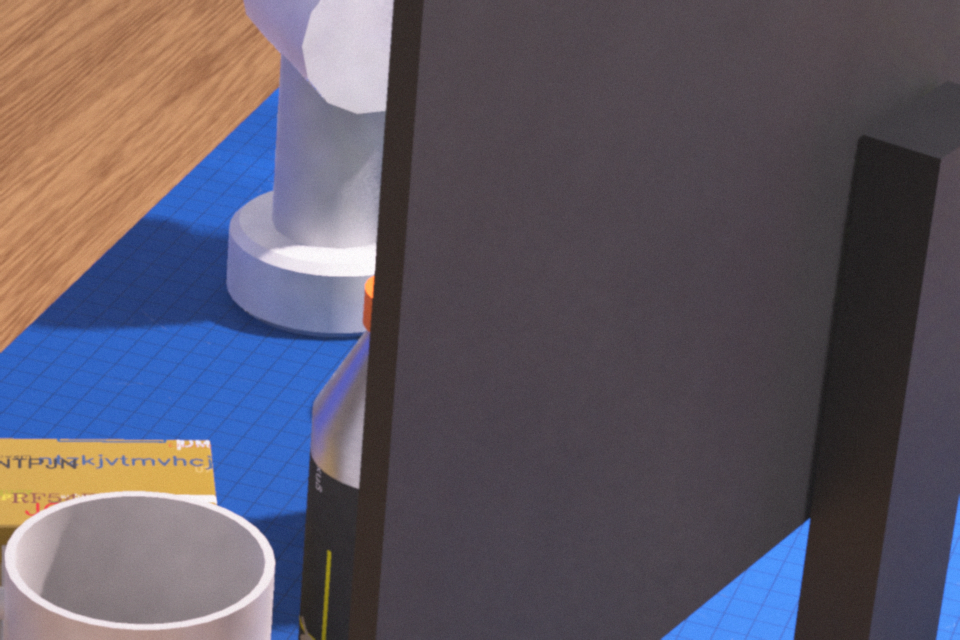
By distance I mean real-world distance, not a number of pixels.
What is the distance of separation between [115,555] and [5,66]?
2.212 metres

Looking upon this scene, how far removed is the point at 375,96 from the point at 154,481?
287 millimetres

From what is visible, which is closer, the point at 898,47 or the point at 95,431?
the point at 898,47

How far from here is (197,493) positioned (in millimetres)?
1181

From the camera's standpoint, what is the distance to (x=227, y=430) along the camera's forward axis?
1.382m

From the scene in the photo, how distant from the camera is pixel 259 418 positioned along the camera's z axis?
4.571 ft

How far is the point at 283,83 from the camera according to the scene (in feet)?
4.738

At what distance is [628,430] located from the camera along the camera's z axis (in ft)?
3.005

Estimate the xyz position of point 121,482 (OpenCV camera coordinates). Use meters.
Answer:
(-0.124, 0.056, 1.183)

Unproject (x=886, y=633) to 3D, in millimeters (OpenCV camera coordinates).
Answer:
(126, 97, 1059)

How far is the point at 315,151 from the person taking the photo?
4.731ft

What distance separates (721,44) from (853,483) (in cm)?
19.1

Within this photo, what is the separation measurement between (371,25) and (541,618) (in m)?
0.541

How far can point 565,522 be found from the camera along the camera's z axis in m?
0.900

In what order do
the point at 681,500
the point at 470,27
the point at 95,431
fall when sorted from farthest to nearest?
the point at 95,431 → the point at 681,500 → the point at 470,27

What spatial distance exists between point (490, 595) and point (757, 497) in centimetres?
15.5

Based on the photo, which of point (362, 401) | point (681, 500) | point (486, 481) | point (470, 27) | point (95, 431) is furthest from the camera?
point (95, 431)

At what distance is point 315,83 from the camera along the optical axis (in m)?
1.406

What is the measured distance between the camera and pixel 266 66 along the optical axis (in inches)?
132.19

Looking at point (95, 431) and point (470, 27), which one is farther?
point (95, 431)

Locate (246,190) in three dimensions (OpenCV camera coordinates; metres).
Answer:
(-0.108, -0.060, 1.591)

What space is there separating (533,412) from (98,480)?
35.2cm

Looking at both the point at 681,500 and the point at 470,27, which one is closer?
the point at 470,27
